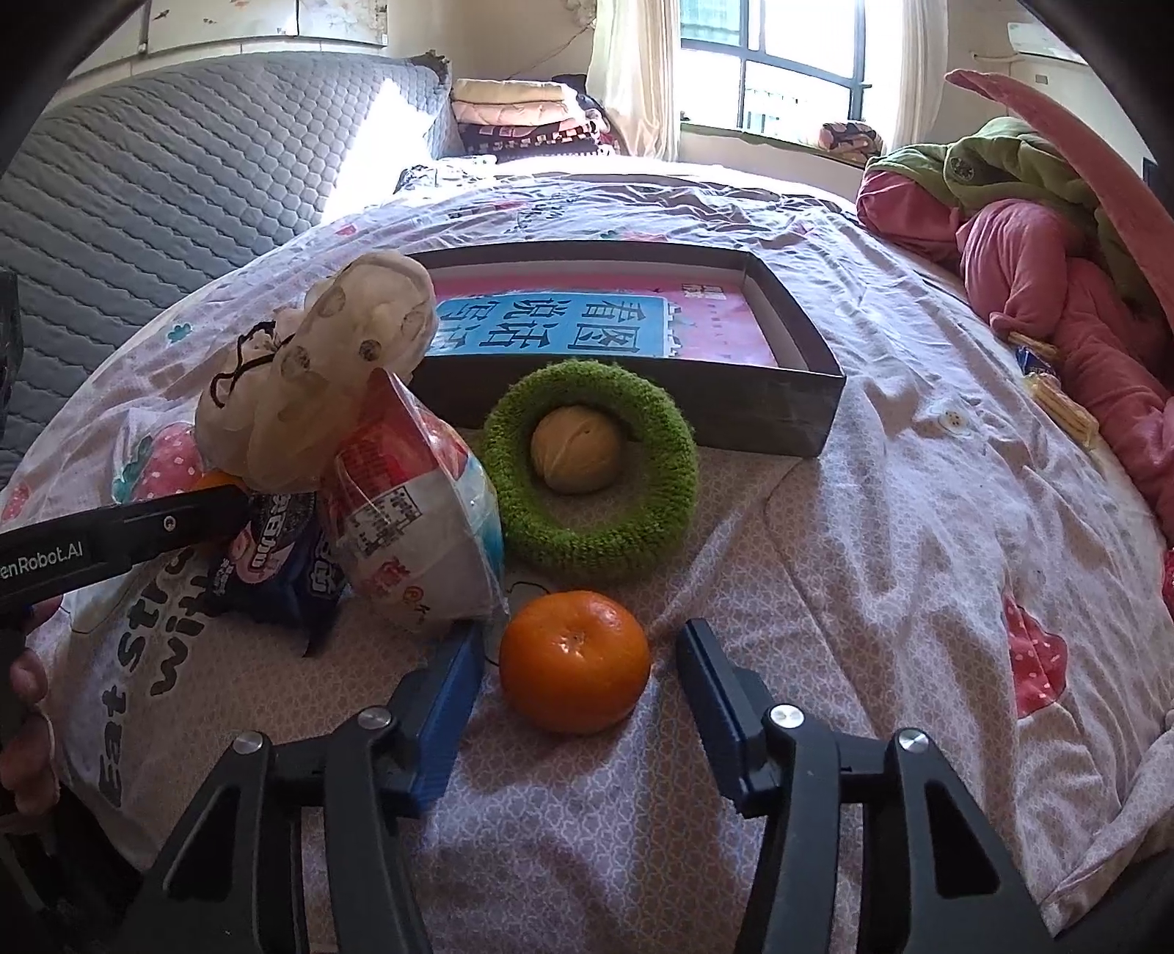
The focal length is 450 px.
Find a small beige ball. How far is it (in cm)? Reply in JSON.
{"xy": [577, 445], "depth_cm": 14.7}
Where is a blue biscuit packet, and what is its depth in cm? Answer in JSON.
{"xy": [279, 574], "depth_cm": 12.1}
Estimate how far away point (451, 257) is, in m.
0.339
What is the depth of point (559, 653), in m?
0.100
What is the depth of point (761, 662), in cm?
11.6
